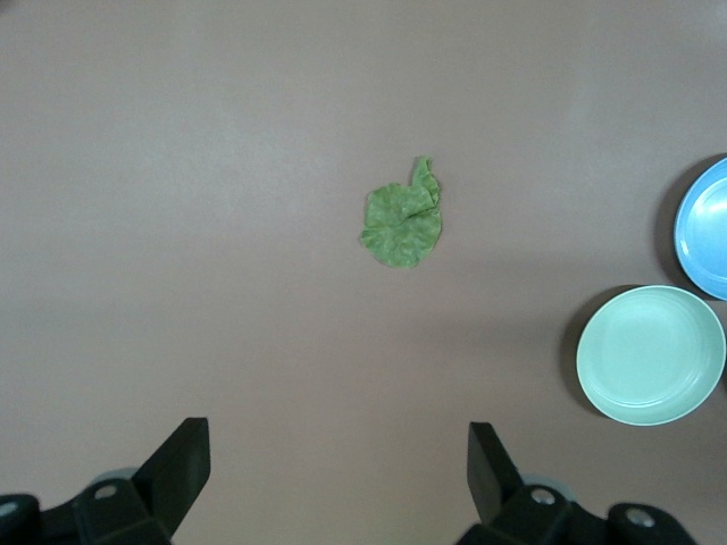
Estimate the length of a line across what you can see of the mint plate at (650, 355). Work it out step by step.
Physical span ≈ 20.0 cm
Edge pixels: (620, 294), (682, 417)
Span in the image = √((682 − 620)² + (417 − 294)²) = 138 px
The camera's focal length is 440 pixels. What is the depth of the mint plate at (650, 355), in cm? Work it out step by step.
Depth = focal length × physical span ÷ span in the image = 440 × 20.0 ÷ 138 = 63.8 cm
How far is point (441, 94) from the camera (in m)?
0.580
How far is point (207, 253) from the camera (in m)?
0.619
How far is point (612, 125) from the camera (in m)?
0.579
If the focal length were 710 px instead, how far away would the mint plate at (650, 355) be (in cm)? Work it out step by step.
Depth = focal length × physical span ÷ span in the image = 710 × 20.0 ÷ 138 = 102.9 cm
